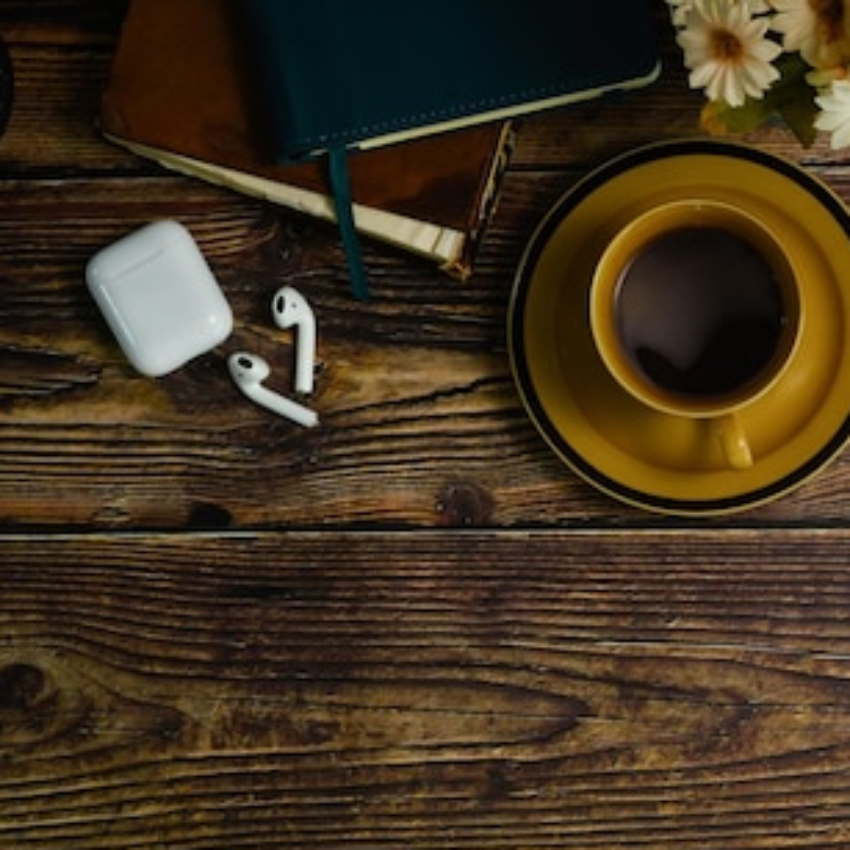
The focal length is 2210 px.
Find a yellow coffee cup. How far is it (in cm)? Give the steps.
Pixel: (696, 314)
Endpoints: (665, 203), (740, 466)
Size in pixels = √((740 - 665)² + (466 - 203)²) = 273 px
True size ≈ 10.1 cm
Depth = focal length · true size / size in pixels = 2210 · 10.1 / 273 = 81.8 cm
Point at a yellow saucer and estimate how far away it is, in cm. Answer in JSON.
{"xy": [674, 441], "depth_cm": 81.8}
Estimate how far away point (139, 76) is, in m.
0.826
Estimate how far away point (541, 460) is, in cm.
85.0
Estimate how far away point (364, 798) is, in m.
0.855
